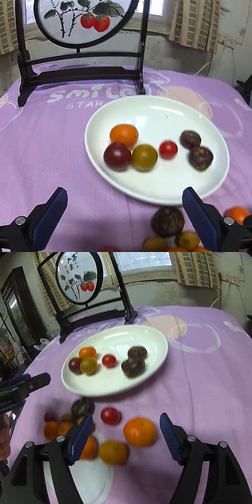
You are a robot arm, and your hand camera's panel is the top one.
Between the yellow-green tomato @ (144, 158) and the brown fruit @ (167, 221), what's closest to the camera? the brown fruit
Do you know how wide the dark red tomato @ (117, 156) is? Round it. approximately 4 centimetres
How wide must the gripper open to fit around the yellow-green tomato @ (144, 158)? Round it. approximately 4 centimetres
